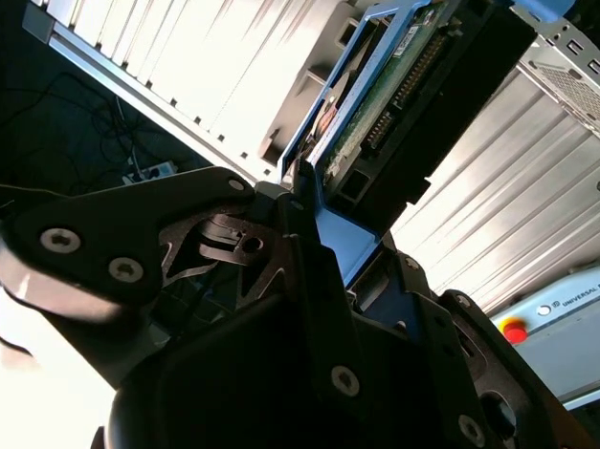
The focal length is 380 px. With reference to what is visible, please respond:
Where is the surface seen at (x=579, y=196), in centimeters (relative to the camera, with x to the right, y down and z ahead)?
(36.4, -3.7, 49.1)

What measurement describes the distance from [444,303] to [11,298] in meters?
0.117

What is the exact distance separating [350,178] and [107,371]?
0.095 m

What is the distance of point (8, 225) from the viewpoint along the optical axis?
0.218 ft

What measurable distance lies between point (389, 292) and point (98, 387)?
85mm

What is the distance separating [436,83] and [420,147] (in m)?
0.021

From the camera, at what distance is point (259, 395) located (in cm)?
6.5

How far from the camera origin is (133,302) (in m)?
0.067

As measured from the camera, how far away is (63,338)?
64 millimetres

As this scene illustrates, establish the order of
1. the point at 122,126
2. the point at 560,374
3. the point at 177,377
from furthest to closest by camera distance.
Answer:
1. the point at 122,126
2. the point at 560,374
3. the point at 177,377

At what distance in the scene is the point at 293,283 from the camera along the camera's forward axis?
0.088m

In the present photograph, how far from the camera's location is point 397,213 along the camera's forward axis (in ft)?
0.446

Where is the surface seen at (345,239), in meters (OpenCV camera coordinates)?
(0.016, 0.005, 0.135)

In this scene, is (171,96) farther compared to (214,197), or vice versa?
(171,96)

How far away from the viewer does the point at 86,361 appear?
0.063 m

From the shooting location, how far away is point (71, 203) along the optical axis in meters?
0.077

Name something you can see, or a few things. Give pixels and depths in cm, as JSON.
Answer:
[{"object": "disk", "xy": [413, 81], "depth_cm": 12.2}]

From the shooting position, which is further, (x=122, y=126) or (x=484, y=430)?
(x=122, y=126)
